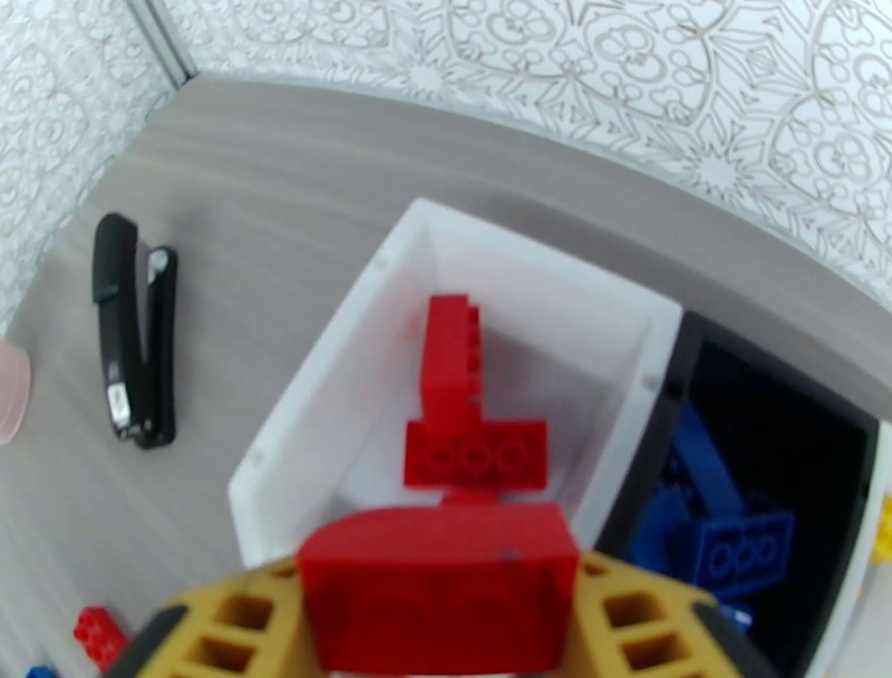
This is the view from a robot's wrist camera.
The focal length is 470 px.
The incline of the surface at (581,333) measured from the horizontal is 87°.
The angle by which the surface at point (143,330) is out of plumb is 11°.
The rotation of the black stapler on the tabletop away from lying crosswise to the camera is 75°.
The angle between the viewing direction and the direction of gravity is 24°.
